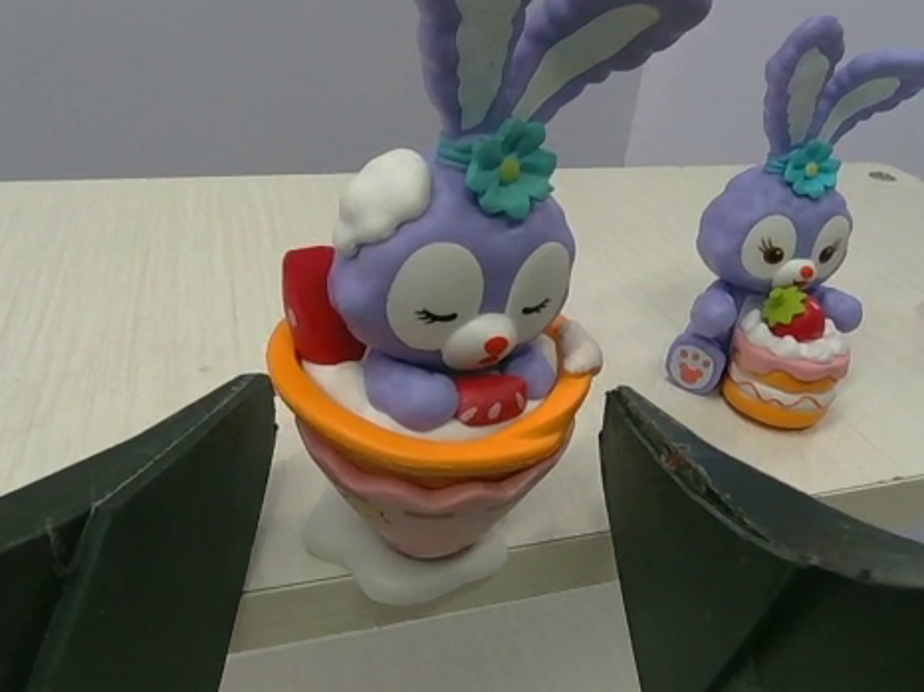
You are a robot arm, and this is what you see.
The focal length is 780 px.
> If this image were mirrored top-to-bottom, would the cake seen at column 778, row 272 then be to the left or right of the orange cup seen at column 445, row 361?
Right
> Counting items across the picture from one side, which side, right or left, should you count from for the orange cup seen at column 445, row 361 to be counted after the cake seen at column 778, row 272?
Right
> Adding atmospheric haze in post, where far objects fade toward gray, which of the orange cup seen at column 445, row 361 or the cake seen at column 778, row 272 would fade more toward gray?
The cake
